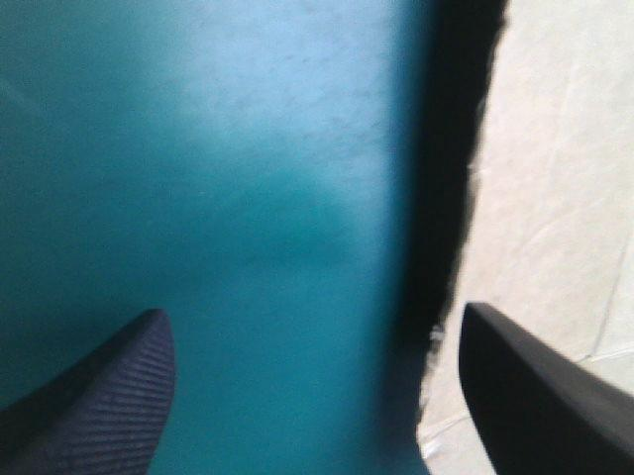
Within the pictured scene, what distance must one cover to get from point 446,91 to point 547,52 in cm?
3.5

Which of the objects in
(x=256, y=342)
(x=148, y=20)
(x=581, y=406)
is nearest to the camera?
(x=581, y=406)

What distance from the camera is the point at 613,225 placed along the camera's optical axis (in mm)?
189

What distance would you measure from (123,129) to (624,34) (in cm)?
15.4

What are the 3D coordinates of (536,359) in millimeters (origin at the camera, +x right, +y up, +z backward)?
(40, -27, -89)

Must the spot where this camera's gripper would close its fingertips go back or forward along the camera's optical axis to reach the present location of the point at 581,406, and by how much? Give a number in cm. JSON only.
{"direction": "back", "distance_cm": 4.6}

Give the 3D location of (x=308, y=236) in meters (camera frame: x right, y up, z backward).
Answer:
(-0.001, -0.007, -0.146)

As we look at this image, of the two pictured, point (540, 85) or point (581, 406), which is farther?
point (540, 85)

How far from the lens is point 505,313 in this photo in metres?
0.187

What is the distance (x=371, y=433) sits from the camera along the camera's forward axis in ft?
0.606

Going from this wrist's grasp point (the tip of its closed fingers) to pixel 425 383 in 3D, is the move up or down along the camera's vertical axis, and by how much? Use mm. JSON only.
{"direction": "down", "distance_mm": 33}

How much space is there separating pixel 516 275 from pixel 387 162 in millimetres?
74

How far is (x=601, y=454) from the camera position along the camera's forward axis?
0.214ft

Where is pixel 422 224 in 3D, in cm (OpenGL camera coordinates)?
(3.5, -0.4, -15.8)

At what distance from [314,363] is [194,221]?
0.066 metres

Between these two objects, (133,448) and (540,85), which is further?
(540,85)

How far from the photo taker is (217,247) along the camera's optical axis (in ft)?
0.450

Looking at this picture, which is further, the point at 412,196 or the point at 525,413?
the point at 412,196

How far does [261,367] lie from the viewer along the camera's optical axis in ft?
0.515

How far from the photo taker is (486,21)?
140 millimetres

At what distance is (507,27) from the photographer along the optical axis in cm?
14.2

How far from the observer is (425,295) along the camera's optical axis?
0.557ft

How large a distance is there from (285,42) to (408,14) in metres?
0.035

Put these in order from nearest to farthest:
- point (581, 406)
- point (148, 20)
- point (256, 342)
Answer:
1. point (581, 406)
2. point (148, 20)
3. point (256, 342)

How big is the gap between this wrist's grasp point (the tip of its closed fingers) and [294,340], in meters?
0.040

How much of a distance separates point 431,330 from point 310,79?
0.101 metres

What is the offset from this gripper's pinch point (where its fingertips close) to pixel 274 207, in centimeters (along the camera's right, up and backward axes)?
(-1.2, 3.3, -1.8)
